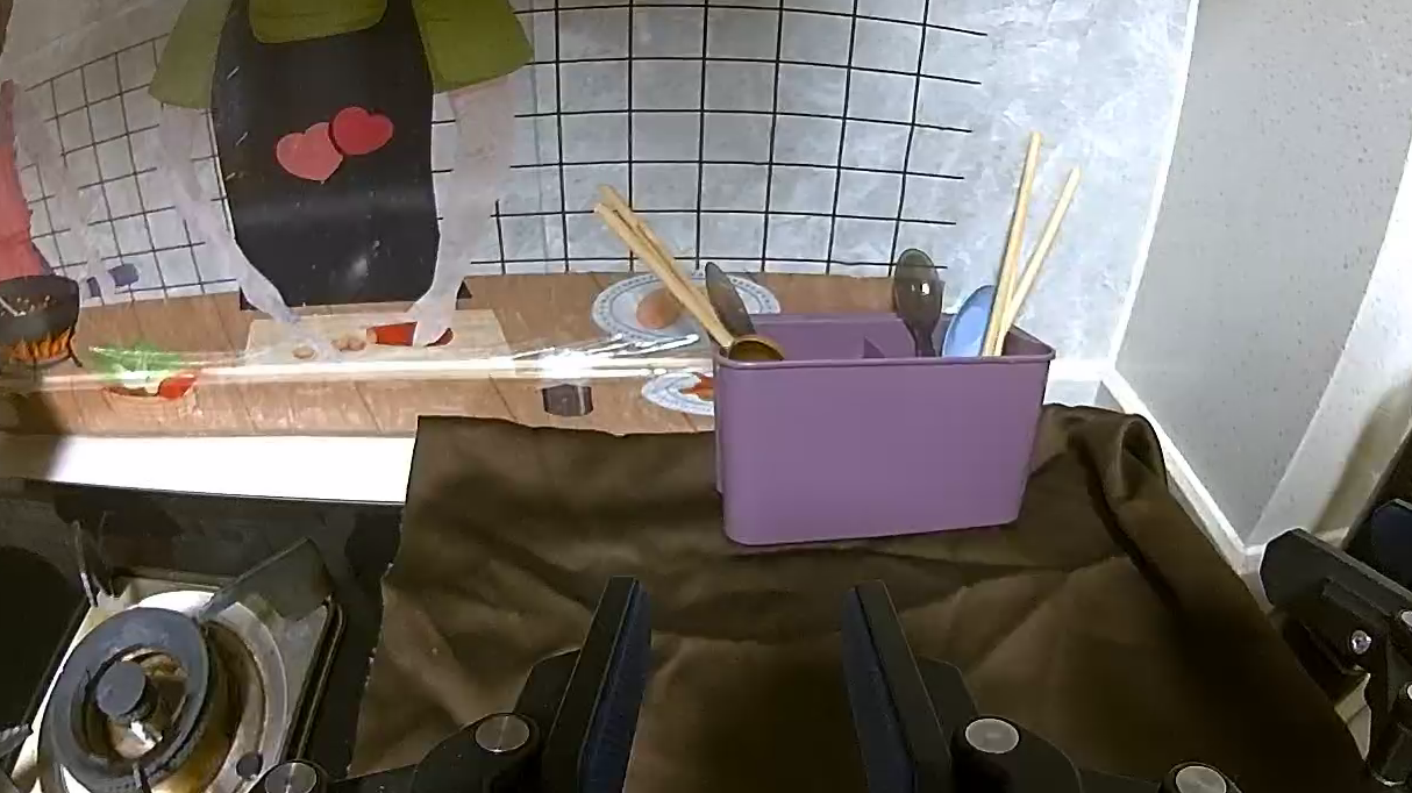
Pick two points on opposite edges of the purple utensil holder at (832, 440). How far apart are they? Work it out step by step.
Real size ≈ 13.3 cm
Edges: (882, 314), (887, 534)
Apparent size = √((887 − 882)² + (534 − 314)²) = 220 px
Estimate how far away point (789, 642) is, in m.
0.34
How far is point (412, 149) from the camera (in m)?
0.37
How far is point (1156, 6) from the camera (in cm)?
34.0
